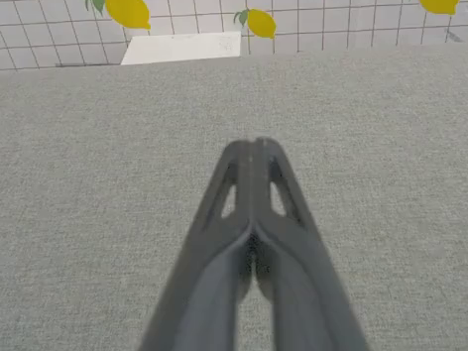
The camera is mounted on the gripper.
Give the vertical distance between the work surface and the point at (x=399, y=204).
around 0.0 cm
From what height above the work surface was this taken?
around 22.0 cm
